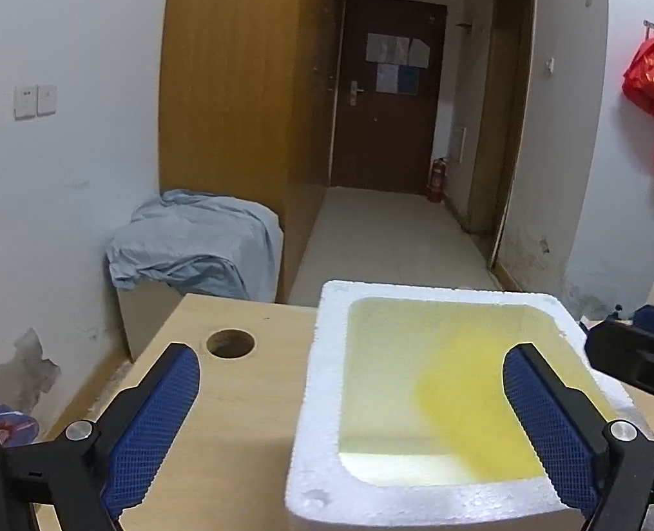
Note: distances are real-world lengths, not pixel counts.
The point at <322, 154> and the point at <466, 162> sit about 1232 millimeters from each other.
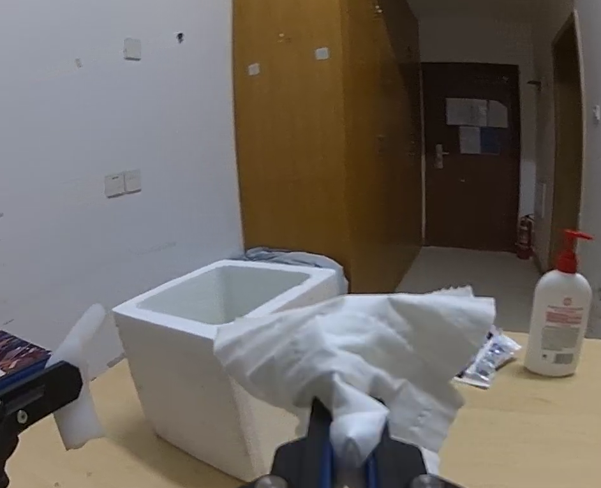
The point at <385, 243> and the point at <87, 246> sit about 1854 millimeters from each other.
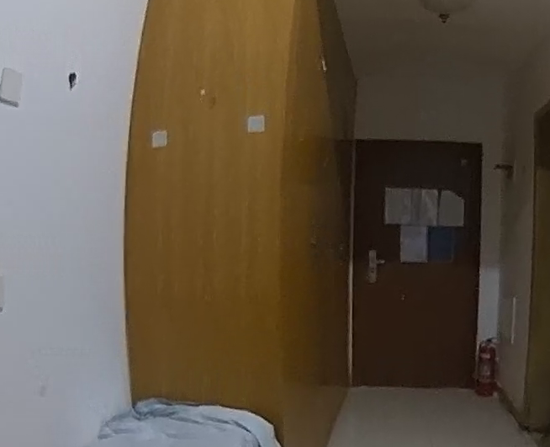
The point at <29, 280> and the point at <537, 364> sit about 2782 millimeters from each other.
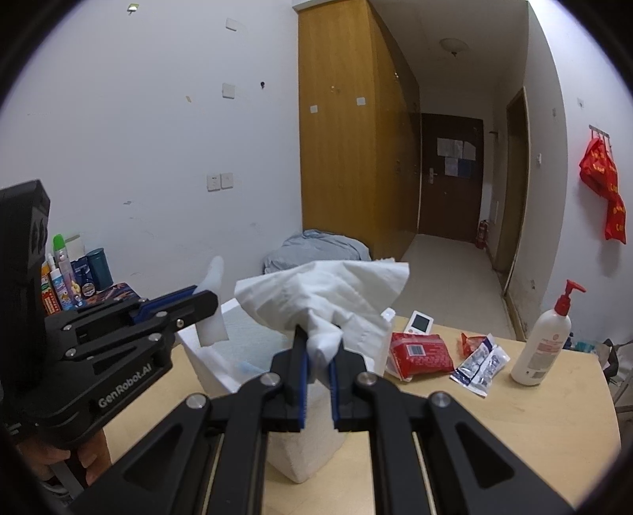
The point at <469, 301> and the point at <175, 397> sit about 2263 millimeters from each other.
